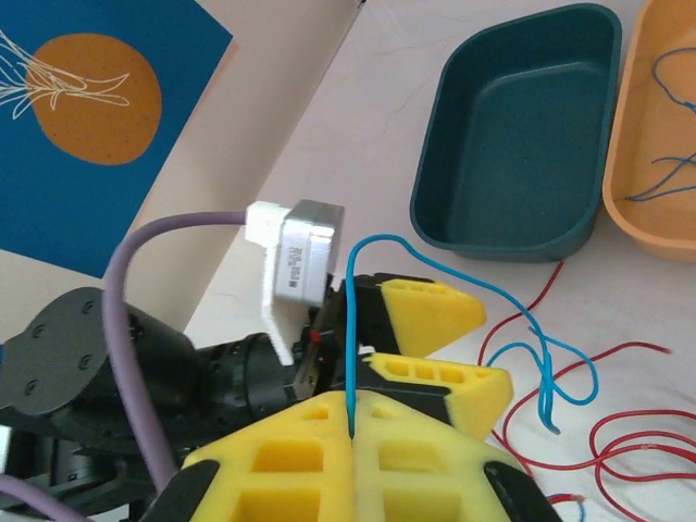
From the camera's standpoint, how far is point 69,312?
18.7 cm

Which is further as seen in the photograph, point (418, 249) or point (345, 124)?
point (345, 124)

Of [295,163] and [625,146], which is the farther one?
[295,163]

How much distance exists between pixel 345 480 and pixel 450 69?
47.0 centimetres

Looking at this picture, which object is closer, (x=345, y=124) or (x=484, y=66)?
(x=484, y=66)

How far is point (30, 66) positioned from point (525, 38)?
21.76 inches

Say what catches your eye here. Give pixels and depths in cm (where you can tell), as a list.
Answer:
- blue cable [350, 326]
- bench [359, 109]: 61.4 cm

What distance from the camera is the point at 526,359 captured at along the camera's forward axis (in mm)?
371

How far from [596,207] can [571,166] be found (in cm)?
10.0

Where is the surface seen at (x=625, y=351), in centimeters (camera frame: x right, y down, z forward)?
(21.9, 7.1, 33.2)

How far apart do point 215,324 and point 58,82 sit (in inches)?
14.58

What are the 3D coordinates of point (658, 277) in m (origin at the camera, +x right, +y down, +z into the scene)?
(0.248, 0.013, 0.335)

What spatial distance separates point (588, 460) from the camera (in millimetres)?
322

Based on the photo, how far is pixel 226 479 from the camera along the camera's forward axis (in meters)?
0.06

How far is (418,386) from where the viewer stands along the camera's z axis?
161mm

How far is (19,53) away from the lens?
482 mm

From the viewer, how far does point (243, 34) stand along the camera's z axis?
2.132ft

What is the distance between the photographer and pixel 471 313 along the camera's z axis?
25.3 cm
